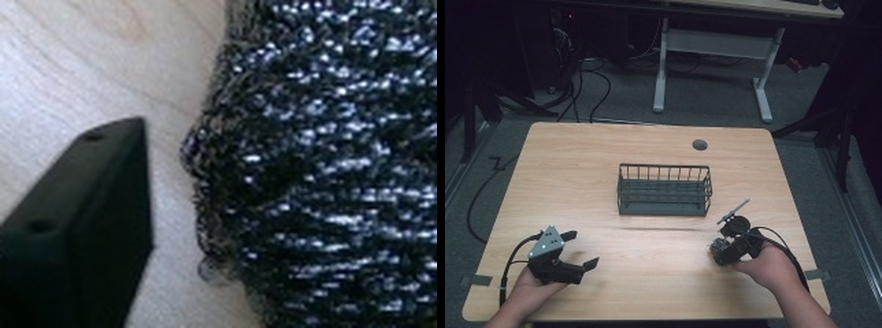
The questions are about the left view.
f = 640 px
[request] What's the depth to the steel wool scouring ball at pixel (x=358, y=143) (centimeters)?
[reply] 8.5
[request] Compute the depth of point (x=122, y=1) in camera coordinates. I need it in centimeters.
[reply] 13.1
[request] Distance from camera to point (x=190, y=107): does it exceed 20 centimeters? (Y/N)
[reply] N
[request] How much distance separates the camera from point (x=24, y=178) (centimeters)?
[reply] 13.9
